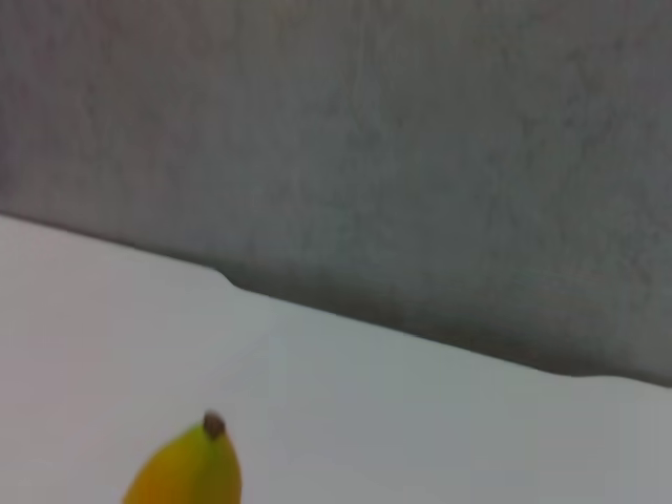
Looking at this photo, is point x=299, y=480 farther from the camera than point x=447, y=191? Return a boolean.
false
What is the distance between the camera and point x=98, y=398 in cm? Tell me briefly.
About 47.6 centimetres.
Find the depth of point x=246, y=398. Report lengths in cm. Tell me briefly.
Roughly 48.0 centimetres from the viewpoint.
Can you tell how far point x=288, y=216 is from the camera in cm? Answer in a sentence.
Its depth is about 63.7 centimetres.
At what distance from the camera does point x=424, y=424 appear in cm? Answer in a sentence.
The camera is 45.7 centimetres from point x=424, y=424.
